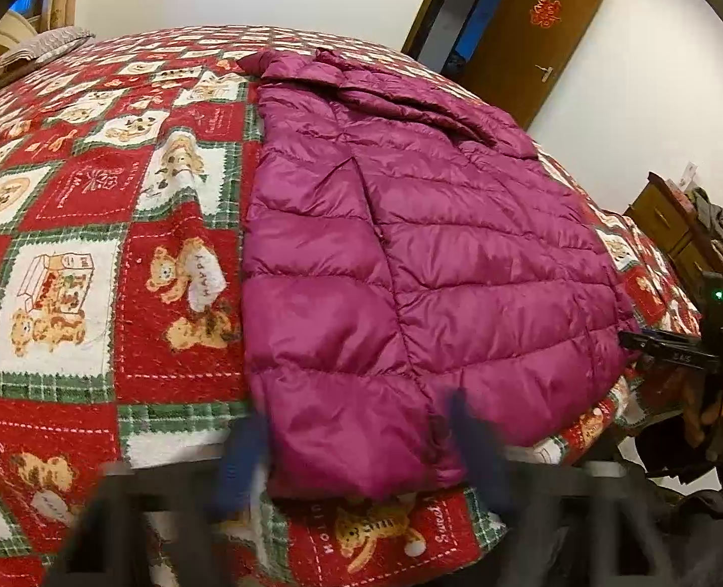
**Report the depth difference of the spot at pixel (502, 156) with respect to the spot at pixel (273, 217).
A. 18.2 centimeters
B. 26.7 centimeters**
A

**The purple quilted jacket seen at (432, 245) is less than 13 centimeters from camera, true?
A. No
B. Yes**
A

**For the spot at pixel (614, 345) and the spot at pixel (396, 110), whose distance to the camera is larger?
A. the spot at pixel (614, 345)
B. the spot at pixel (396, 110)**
B

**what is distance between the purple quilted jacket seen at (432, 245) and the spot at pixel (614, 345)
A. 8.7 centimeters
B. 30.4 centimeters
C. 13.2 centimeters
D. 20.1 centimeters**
D

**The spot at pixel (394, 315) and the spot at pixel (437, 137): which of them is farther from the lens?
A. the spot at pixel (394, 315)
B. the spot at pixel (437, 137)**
B

